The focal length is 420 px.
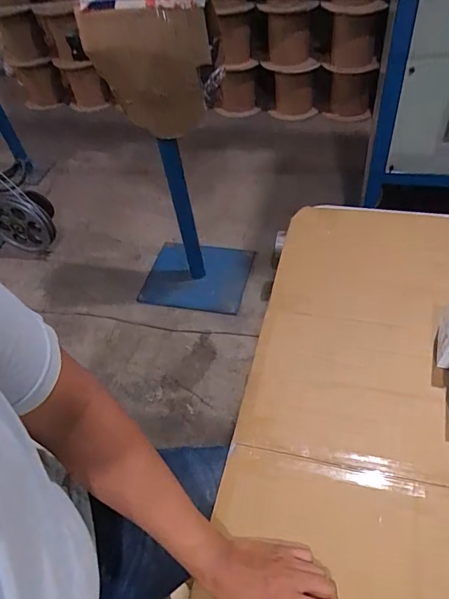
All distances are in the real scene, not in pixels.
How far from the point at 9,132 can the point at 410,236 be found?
236.7cm

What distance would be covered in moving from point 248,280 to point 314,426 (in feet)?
3.85

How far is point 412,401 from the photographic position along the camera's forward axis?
2.146ft

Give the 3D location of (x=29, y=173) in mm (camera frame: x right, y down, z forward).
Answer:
(-1086, -701, 2457)

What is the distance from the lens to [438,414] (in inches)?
24.77

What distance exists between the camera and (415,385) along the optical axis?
66.8 centimetres

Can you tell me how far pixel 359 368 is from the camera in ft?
2.32

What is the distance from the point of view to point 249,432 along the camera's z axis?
643mm

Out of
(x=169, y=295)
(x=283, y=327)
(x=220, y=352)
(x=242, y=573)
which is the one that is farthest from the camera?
(x=169, y=295)

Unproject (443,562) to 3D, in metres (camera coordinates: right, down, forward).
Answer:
(0.272, 0.327, 0.496)

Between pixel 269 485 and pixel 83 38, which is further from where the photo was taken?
pixel 83 38

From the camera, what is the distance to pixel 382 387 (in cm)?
67.9

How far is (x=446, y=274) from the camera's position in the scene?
0.77 meters

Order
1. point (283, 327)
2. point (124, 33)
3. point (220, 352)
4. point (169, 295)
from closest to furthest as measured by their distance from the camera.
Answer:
point (283, 327), point (124, 33), point (220, 352), point (169, 295)

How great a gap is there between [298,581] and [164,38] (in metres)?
1.16

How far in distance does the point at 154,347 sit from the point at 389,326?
3.689ft

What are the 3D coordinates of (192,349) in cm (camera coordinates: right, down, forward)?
(-12.1, 19.6, 163.9)

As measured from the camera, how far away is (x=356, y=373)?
2.300ft

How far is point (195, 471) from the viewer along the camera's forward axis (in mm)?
623

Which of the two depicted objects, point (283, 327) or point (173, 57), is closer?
point (283, 327)

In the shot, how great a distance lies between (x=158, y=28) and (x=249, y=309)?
99.3 centimetres

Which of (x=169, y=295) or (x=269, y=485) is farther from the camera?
(x=169, y=295)

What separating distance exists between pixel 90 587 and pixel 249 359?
1.14m
